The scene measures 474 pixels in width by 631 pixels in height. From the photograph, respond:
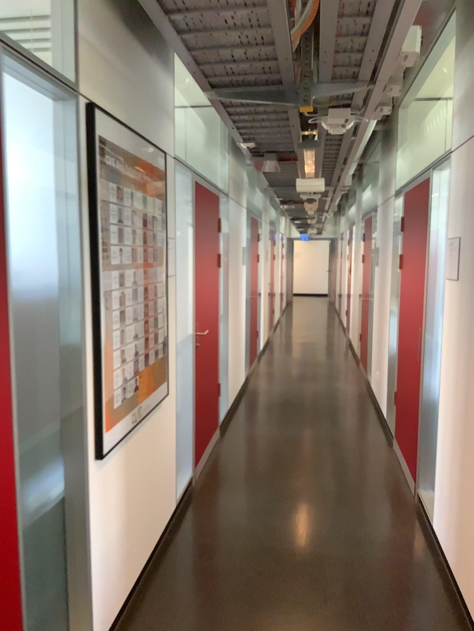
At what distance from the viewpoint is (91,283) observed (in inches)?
76.7

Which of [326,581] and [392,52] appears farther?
[326,581]

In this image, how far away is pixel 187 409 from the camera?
11.5ft

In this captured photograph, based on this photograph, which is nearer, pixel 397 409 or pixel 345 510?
pixel 345 510

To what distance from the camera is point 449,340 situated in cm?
272

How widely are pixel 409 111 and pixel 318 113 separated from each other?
1.78 metres

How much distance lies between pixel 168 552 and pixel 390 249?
9.89 feet

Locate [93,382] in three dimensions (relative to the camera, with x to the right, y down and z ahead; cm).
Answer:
(-53, 28, 198)

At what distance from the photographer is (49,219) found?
6.03 feet

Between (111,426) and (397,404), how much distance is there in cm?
288

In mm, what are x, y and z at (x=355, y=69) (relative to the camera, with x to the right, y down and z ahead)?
(456, -916, 2025)

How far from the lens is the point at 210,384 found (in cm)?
436

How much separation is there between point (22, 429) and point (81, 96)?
1.12 metres

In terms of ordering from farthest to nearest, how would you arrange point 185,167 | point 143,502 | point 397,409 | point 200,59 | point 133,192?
point 397,409 > point 185,167 > point 143,502 > point 133,192 > point 200,59

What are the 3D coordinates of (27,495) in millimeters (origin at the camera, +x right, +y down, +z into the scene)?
(-635, 569, 1612)

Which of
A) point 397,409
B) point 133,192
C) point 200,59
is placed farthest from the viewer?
point 397,409

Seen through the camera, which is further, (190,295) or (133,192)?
(190,295)

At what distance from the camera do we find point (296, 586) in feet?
8.43

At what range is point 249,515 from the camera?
3258mm

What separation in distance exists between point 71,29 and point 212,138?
2238 mm

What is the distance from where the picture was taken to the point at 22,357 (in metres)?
1.65

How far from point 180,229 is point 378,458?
2396mm

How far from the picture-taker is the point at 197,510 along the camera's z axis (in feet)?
10.9
